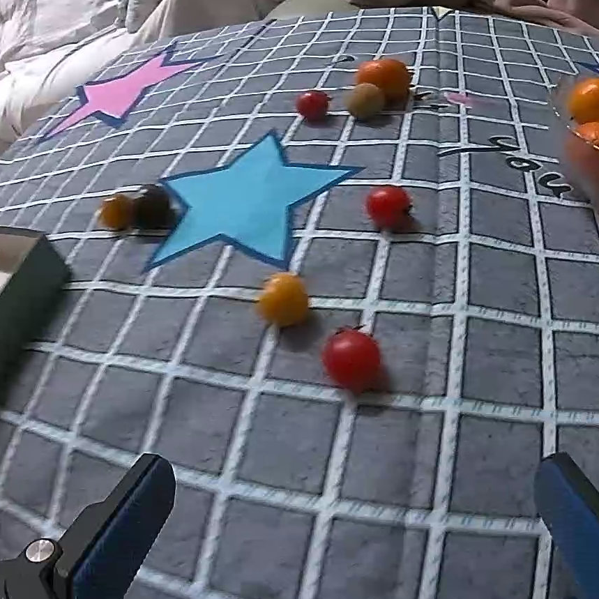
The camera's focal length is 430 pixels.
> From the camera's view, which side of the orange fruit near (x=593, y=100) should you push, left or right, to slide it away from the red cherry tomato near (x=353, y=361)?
Left
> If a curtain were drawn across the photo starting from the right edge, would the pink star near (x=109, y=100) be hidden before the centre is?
No
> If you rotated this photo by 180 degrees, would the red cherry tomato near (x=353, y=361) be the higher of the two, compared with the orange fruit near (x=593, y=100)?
Yes
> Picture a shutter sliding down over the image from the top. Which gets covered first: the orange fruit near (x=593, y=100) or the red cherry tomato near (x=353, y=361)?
The orange fruit
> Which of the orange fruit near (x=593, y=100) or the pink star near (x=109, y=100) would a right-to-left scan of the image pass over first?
The orange fruit
